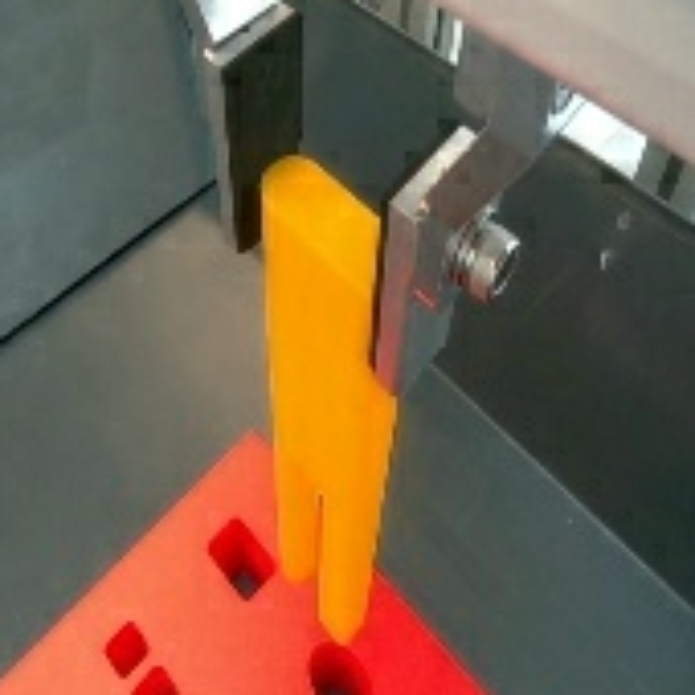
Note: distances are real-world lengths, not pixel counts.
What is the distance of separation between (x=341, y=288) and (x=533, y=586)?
0.31 m

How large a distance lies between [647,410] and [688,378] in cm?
3.0

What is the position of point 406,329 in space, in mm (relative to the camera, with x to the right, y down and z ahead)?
(11, -3, 126)

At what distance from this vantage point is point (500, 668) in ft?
1.23

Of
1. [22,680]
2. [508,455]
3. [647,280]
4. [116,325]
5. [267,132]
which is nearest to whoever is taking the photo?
[267,132]

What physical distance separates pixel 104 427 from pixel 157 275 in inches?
4.69

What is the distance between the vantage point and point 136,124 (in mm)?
549

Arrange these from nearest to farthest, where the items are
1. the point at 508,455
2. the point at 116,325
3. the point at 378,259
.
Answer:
the point at 378,259 → the point at 508,455 → the point at 116,325

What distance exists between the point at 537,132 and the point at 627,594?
36.4 cm

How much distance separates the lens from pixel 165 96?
1.856ft

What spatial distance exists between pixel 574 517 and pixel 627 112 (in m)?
0.39

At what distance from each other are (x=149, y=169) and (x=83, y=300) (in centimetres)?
10.8

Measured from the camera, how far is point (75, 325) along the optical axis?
491 millimetres

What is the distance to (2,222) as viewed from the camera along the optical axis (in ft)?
1.58

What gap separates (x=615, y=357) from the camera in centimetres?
38.2

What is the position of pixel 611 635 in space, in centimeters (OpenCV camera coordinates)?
(16.0, 13.2, 39.1)

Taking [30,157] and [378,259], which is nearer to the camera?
[378,259]

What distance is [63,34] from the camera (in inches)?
20.42

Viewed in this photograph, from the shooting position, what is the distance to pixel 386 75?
0.42m

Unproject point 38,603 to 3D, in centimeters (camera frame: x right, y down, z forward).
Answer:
(-19.2, 11.9, 37.3)

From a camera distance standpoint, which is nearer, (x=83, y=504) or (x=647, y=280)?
(x=647, y=280)

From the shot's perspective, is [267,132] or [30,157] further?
[30,157]

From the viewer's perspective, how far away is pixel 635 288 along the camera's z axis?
0.36m
